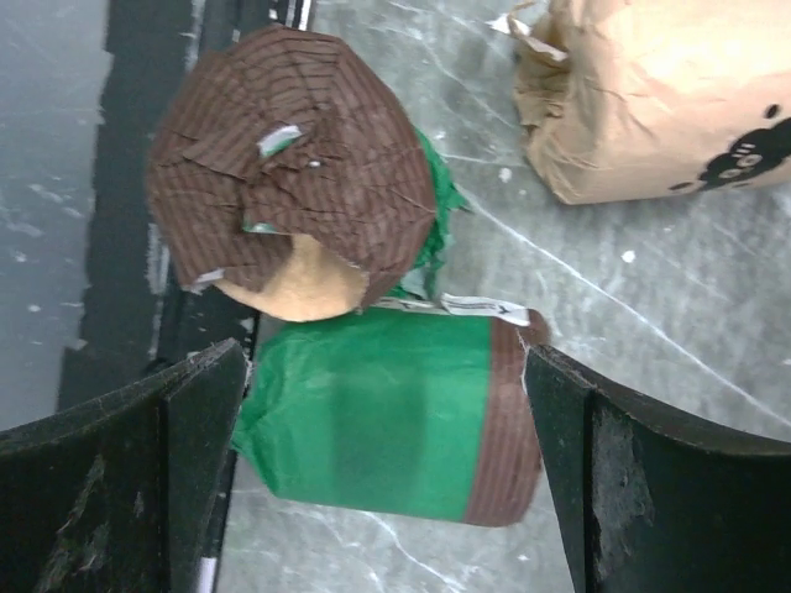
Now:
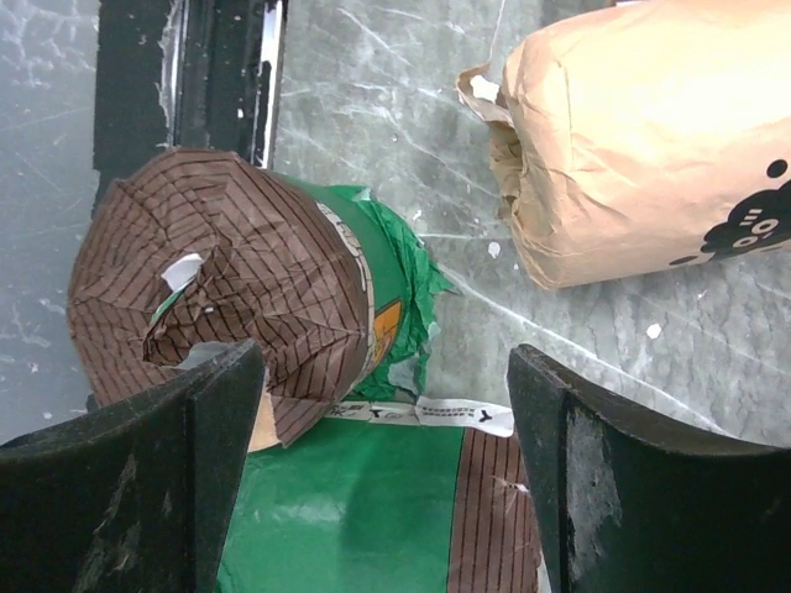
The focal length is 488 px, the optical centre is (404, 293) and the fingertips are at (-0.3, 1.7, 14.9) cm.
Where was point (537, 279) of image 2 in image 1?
[561, 194]
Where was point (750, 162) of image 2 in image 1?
[755, 103]
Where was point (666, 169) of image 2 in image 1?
[696, 102]
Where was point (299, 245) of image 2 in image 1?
[393, 128]
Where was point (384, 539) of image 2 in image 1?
[430, 398]
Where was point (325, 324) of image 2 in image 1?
[412, 201]
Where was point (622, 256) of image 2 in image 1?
[642, 174]
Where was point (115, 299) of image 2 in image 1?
[212, 162]
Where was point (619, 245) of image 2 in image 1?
[644, 163]
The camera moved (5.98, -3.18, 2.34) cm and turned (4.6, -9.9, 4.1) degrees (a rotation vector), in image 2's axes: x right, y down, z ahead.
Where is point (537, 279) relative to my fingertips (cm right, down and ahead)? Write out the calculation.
In image 1: (561, 194)
Lens distortion: small
Without the rotation = (561, 194) rotated by (-4.6, 9.9, -4.1) degrees = (651, 214)
Parallax in x = 651 - 537 = 114 px
Pixels from centre = 651 - 404 = 247 px
Depth = (focal length · move right - pixels from centre · move ahead) / parallax = (488 · 5.98 - 247 · 2.34) / 114 = (2918.24 - 577.98) / 114 = 2340.26 / 114 = 20.5 cm
Right of the camera = (x - centre x) · depth / focal length = (537 - 404) · 20.5 / 488 = 5.6 cm
Down from the camera = (y - centre y) · depth / focal length = (279 - 293) · 20.5 / 488 = -0.6 cm
From the fingertips = (right, down, depth) - fingertips = (5.6, -0.6, 20.5) - (-0.3, 1.7, 14.9) = (5.9, -2.3, 5.6) cm
Between the fingers? no
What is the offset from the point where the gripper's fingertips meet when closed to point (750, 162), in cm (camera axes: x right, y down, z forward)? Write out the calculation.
In image 1: (755, 103)
Lens distortion: small
Without the rotation = (755, 103) rotated by (-4.6, 9.9, -4.1) degrees = (871, 91)
Parallax in x = 871 - 750 = 121 px
Pixels from centre = 871 - 404 = 467 px
Depth = (focal length · move right - pixels from centre · move ahead) / parallax = (488 · 5.98 - 467 · 2.34) / 121 = (2918.24 - 1092.78) / 121 = 1825.46 / 121 = 15.1 cm
Right of the camera ≈ 10.9 cm
Down from the camera ≈ -4.1 cm
From the fingertips = (right, down, depth) - fingertips = (10.9, -4.1, 15.1) - (-0.3, 1.7, 14.9) = (11.2, -5.8, 0.2) cm
Between the fingers? no
